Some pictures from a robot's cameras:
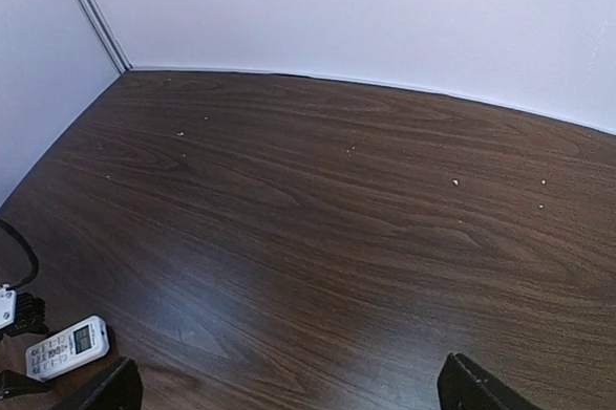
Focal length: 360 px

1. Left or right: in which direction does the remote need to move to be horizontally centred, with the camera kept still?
right
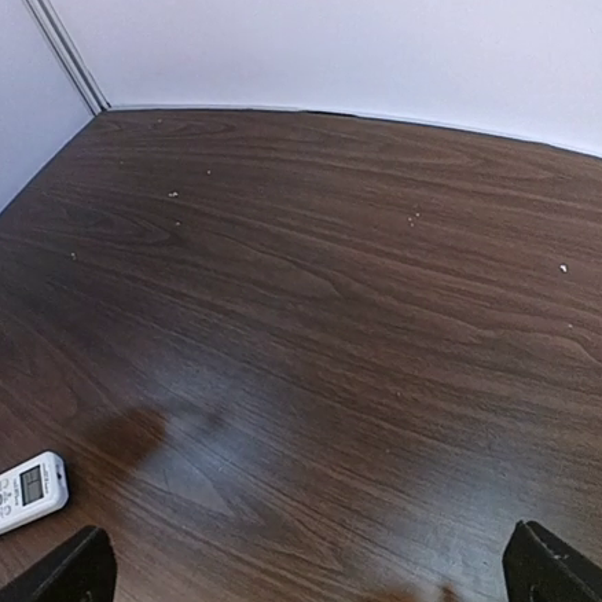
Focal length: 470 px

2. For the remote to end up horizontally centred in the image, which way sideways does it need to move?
right
